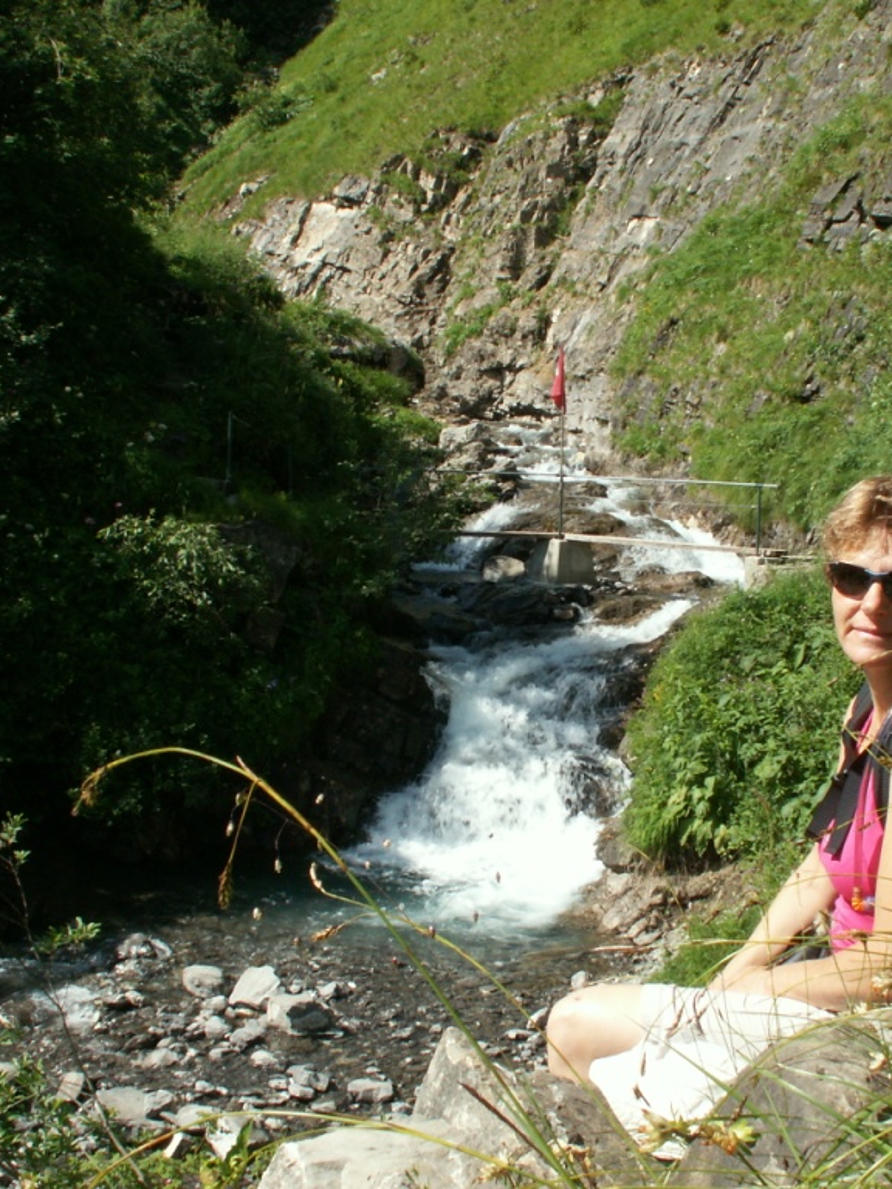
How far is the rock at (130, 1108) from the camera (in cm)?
710.0
